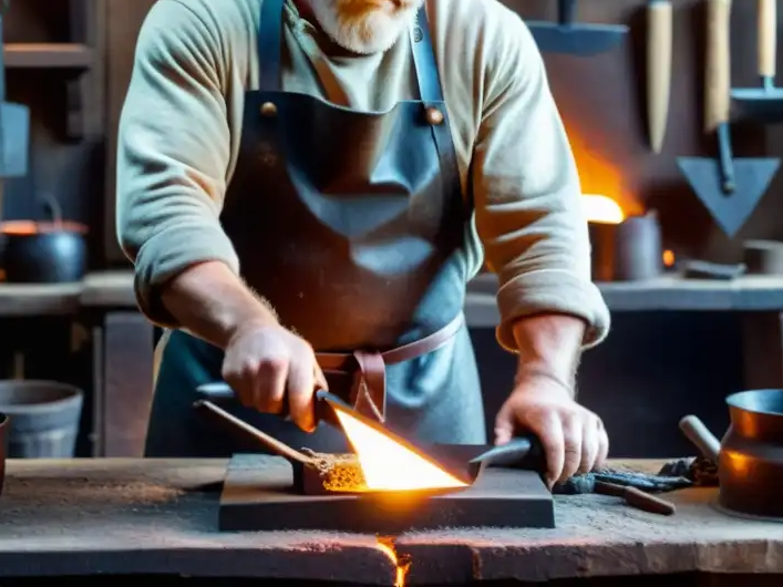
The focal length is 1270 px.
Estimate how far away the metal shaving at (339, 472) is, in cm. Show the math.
Edge pixels: (302, 472), (363, 472)
True size ≈ 8.6 cm
Apparent size = 363 - 302 = 61 px
Distance from the camera = focal length × true size / apparent size = 1270 × 8.6 / 61 = 179.0 cm
